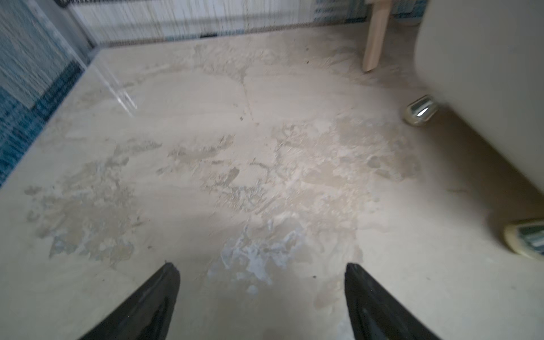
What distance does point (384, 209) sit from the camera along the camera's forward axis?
0.16 meters

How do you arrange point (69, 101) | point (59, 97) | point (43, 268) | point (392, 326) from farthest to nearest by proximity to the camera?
point (59, 97) > point (69, 101) > point (43, 268) > point (392, 326)

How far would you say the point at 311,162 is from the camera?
0.19 meters

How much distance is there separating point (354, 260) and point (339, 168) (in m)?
0.08

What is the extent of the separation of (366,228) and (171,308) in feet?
0.46

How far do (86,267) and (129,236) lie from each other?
0.03 m

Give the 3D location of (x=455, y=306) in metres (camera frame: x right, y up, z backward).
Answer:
(0.122, -0.085, -0.122)

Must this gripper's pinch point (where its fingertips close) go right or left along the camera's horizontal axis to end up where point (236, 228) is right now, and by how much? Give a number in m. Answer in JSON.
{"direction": "left", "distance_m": 0.024}

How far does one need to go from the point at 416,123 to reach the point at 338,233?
0.475 feet

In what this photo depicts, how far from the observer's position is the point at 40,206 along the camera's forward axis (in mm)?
180

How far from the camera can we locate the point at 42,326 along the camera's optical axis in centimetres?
13.0

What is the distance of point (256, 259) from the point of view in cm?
14.4

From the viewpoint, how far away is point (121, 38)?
359 millimetres

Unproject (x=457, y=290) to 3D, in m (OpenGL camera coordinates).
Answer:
(0.128, -0.078, -0.127)

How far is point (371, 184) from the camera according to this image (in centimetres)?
17.1

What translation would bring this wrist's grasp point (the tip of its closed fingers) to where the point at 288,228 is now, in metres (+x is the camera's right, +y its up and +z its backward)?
(0.019, 0.003, -0.059)

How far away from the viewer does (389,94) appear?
23.1cm

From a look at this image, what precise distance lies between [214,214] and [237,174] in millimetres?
41

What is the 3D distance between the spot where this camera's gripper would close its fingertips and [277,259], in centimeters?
5.1

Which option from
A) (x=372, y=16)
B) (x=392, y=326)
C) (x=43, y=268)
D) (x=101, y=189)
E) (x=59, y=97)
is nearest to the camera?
(x=392, y=326)

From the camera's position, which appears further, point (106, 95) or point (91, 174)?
point (106, 95)

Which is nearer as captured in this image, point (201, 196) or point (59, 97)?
point (201, 196)

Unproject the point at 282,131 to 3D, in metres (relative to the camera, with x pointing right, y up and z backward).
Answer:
(0.019, 0.035, -0.210)

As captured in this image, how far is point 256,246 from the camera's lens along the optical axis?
149 millimetres

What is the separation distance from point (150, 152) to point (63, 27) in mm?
316

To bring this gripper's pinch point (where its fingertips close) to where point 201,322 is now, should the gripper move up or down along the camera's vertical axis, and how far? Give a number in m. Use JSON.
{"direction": "down", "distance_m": 0.046}
